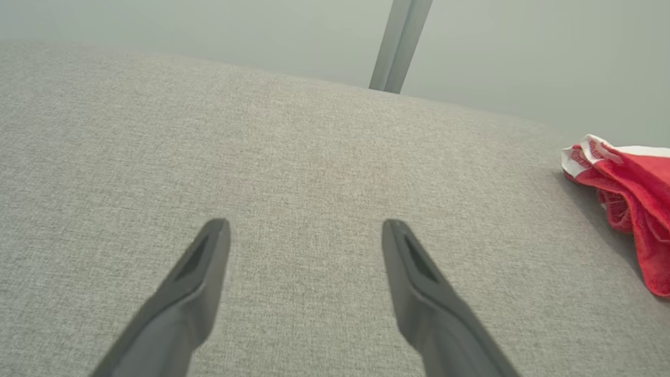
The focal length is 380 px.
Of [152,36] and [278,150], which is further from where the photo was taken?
[152,36]

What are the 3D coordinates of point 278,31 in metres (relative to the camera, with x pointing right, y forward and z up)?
(-0.105, 0.714, 0.292)

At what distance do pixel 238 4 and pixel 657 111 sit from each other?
0.880 metres

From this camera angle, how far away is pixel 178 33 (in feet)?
2.314

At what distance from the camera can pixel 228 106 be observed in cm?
33.5

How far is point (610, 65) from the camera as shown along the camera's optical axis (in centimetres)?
79.4

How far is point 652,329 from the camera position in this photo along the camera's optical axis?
23.7 cm

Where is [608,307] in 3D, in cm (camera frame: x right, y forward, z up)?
(16.7, 24.2, -7.3)

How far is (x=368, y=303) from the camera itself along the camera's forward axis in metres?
0.204

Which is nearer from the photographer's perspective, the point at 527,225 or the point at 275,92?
the point at 527,225

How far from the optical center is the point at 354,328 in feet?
0.627

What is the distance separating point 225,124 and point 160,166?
0.245ft

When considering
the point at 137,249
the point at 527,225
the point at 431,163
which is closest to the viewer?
the point at 137,249

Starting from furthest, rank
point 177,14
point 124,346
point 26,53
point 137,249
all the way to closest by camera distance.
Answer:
point 177,14 > point 26,53 > point 137,249 > point 124,346

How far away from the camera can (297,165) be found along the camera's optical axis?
0.930 ft

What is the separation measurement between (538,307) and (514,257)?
0.037 metres

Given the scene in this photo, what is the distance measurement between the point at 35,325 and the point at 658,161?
1.400ft

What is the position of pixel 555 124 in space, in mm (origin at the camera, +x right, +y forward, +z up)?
(468, 863, 135)

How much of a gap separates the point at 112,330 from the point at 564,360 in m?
0.230

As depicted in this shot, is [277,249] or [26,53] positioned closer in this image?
[277,249]

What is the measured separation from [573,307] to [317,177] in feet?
0.587

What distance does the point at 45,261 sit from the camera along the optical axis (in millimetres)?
176

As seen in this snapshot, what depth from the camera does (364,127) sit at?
35.9 cm
